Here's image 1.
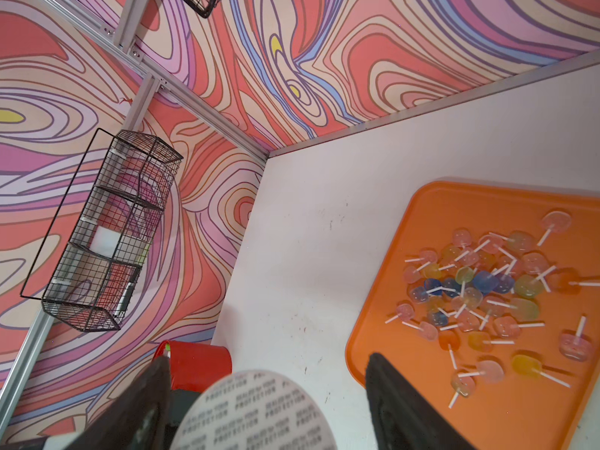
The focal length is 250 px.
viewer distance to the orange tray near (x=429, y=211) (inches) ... 16.4
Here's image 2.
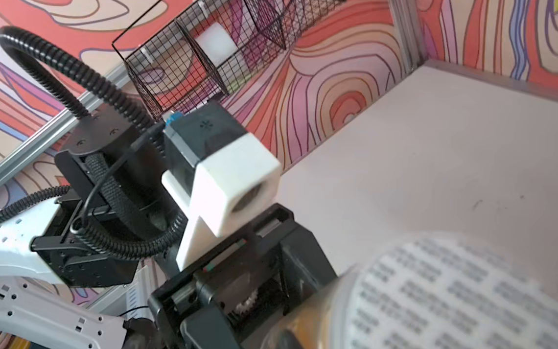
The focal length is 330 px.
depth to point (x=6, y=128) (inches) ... 21.0
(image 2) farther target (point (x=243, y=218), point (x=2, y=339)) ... point (x=2, y=339)
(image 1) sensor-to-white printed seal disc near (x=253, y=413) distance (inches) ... 3.1
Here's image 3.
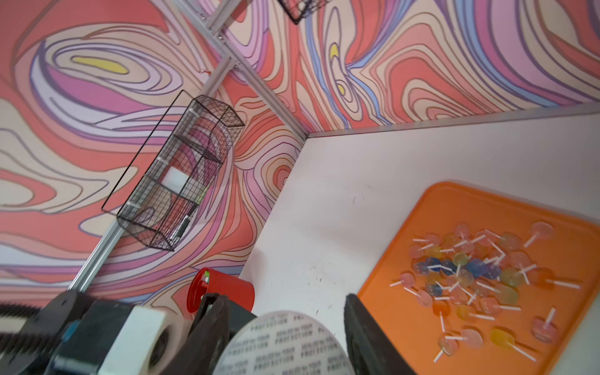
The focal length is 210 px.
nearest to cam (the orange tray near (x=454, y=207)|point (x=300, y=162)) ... orange tray near (x=454, y=207)
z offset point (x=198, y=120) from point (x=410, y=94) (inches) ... 4.8
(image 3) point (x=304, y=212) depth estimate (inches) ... 25.6
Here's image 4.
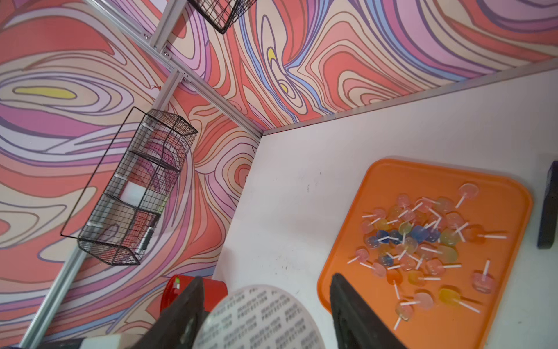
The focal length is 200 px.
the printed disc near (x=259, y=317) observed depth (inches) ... 3.1
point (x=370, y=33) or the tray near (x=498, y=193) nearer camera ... tray near (x=498, y=193)
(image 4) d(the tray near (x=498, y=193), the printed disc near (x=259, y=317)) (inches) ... 15.6
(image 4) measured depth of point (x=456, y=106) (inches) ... 14.6
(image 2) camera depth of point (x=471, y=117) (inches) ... 25.9
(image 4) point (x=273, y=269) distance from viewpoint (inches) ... 20.2
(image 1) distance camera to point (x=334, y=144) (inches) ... 24.6
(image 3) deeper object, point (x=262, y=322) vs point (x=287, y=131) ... point (x=287, y=131)
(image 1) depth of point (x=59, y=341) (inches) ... 19.3
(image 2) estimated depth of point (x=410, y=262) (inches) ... 3.1
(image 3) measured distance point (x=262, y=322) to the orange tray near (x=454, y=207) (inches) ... 17.1
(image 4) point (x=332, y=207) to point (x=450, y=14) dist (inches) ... 15.1
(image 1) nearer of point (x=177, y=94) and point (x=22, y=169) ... point (x=22, y=169)
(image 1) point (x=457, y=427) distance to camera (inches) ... 12.2
